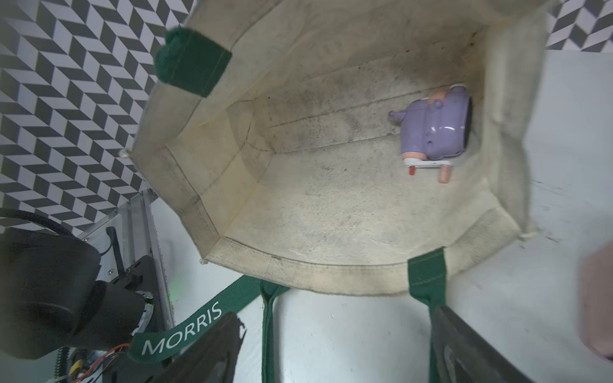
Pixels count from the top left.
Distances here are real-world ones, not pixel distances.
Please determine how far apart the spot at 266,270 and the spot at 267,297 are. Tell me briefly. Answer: Roughly 1 inch in a straight line.
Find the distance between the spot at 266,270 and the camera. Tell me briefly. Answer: Around 9 inches.
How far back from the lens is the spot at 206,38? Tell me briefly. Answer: The spot at 206,38 sits about 5 inches away.
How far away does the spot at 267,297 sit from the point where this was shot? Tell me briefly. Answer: 9 inches, roughly.
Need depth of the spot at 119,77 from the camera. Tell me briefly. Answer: I'd say 16 inches.
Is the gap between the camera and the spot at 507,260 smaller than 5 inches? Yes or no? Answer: No
